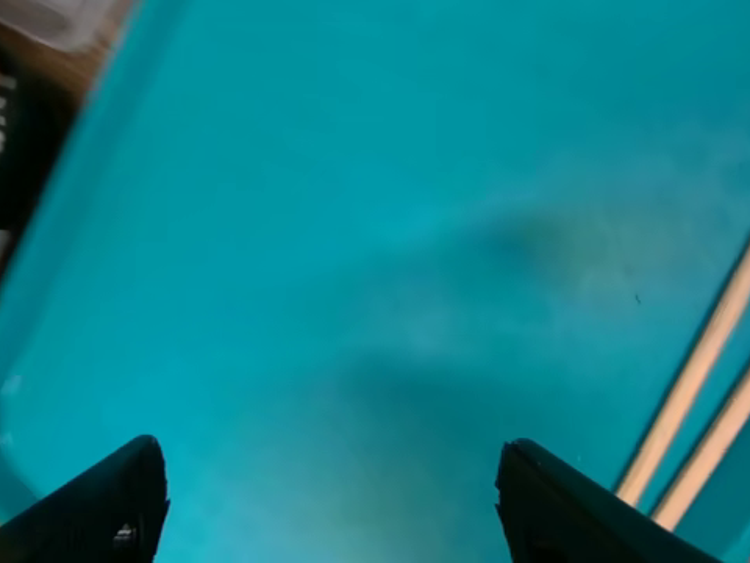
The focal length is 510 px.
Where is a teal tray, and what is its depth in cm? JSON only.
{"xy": [403, 205], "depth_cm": 20.2}
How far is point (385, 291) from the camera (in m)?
0.204
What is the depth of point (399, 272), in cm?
20.2
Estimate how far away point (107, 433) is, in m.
0.243
